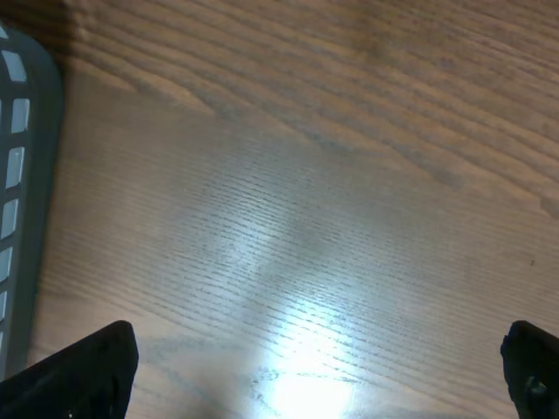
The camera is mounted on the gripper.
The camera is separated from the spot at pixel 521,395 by 0.081 m.
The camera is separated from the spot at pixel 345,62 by 0.253 m.
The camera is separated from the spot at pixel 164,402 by 0.359 m.
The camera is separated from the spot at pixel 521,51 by 0.231 m.
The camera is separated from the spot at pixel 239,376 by 0.338 m.
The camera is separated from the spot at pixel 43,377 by 0.072 m.
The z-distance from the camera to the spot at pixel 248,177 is 0.287 m.
